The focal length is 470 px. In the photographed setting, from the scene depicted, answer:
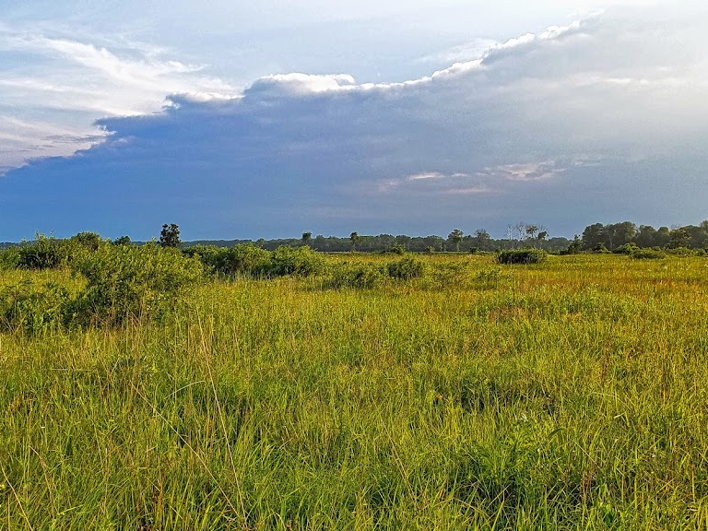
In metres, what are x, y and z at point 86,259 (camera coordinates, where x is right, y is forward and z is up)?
(-4.79, 8.30, 0.10)

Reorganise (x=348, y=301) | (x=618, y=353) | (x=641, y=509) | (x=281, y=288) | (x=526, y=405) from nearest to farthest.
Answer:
(x=641, y=509)
(x=526, y=405)
(x=618, y=353)
(x=348, y=301)
(x=281, y=288)

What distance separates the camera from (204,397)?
4.38 m

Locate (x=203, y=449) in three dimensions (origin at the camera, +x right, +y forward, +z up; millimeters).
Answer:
(-1002, 3101, -1223)

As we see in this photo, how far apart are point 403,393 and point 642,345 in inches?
160

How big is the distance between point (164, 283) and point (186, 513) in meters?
6.33

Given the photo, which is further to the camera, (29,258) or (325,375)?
(29,258)

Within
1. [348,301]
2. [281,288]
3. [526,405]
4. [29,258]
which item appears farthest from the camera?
[29,258]

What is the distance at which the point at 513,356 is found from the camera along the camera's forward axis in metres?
5.90

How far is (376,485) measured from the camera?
291cm

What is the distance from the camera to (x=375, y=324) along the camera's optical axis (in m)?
7.45

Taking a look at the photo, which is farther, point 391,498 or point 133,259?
point 133,259

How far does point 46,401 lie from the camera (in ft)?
13.4

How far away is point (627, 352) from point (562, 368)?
4.67ft

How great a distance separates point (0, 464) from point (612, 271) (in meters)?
22.7

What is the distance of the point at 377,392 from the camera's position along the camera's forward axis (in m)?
4.48

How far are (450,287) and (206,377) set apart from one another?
9686 mm

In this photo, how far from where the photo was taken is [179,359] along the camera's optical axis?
5161 millimetres

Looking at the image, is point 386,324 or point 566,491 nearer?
point 566,491

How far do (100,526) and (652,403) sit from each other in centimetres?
431

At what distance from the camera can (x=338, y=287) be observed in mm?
12900

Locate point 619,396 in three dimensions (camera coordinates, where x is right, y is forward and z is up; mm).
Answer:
(2483, 4444, -1231)

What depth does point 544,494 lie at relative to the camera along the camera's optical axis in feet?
9.19
